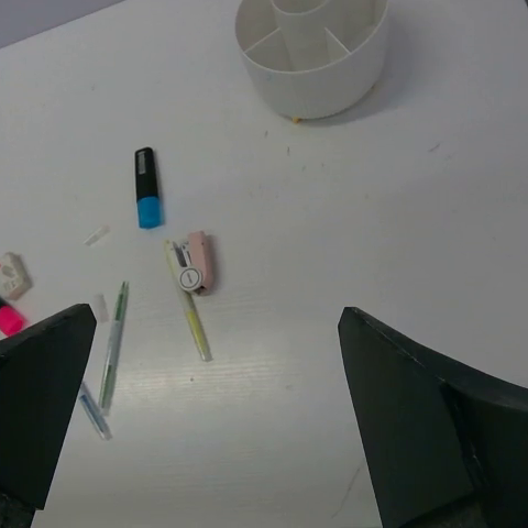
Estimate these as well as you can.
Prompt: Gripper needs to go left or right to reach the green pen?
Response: Left.

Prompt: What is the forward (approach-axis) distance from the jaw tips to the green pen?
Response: 6.7 inches.

